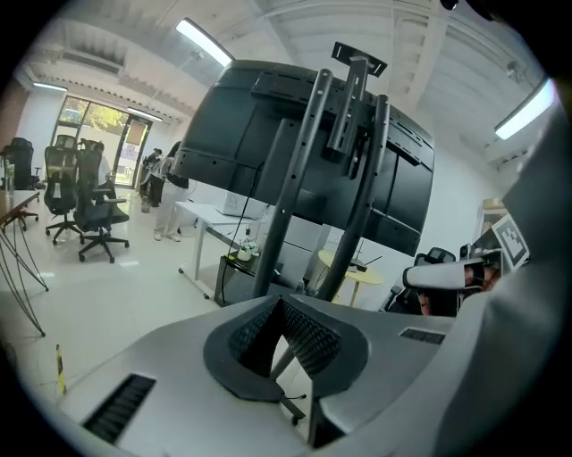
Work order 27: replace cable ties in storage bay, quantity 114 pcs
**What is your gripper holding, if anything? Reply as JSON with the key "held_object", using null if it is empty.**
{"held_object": null}

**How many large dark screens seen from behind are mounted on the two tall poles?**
There is one large screen on the poles.

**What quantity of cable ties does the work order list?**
114 pcs

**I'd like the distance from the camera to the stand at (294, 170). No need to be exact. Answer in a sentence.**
I'd estimate 326 millimetres.

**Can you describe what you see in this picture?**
A fisheye view of a bright office or lab shows the back of a large dark screen on a two-pole stand, with desks, black office chairs and people in the background.

